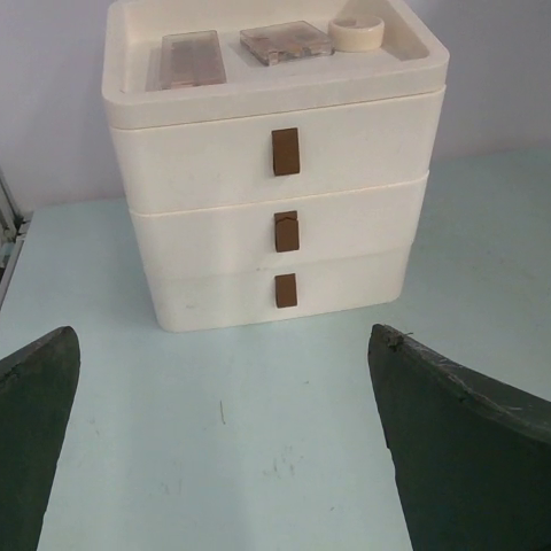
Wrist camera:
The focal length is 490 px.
<question>How far laterally do the gripper fingers have to travel to be aligned with the round compact near x=356, y=33?</question>
<answer>Right 11.2 cm</answer>
<question>Can you tell how far the round compact near x=356, y=33 is from the camera?</question>
<answer>About 41.9 cm</answer>
